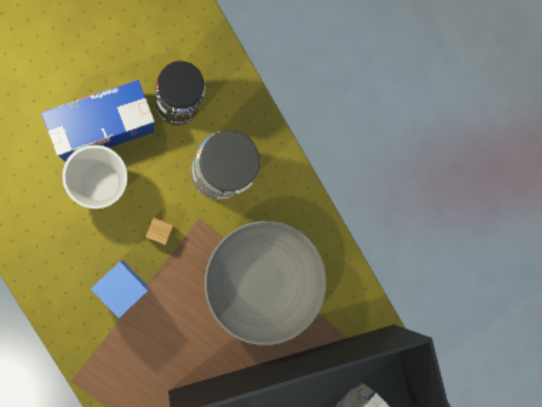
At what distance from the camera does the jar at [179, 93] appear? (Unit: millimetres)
about 723 mm
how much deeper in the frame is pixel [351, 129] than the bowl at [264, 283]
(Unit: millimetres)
about 699 mm
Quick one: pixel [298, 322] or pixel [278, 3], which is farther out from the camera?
pixel [278, 3]
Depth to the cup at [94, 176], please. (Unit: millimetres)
about 798 mm
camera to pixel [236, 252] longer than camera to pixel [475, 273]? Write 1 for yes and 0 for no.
0
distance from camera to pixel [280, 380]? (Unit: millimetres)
about 734 mm
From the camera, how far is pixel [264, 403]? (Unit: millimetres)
about 833 mm
